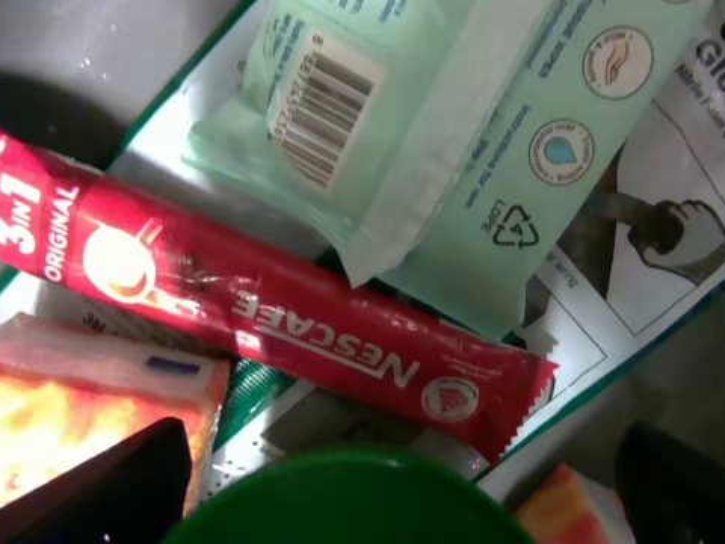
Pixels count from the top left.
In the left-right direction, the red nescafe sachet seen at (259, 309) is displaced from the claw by 3.2 cm left.
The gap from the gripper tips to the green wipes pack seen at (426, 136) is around 6.2 cm.
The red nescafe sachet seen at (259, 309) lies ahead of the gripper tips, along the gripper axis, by 2.9 cm.
